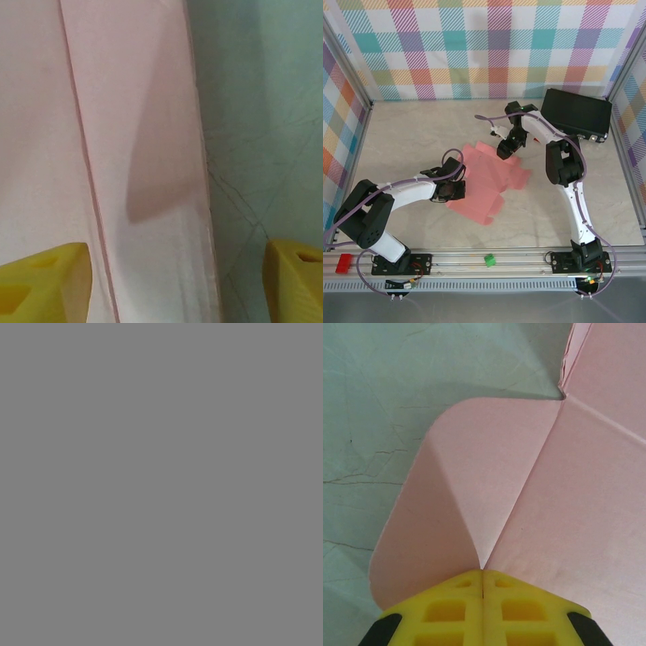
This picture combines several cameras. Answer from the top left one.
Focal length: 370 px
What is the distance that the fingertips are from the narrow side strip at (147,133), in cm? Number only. 3.4
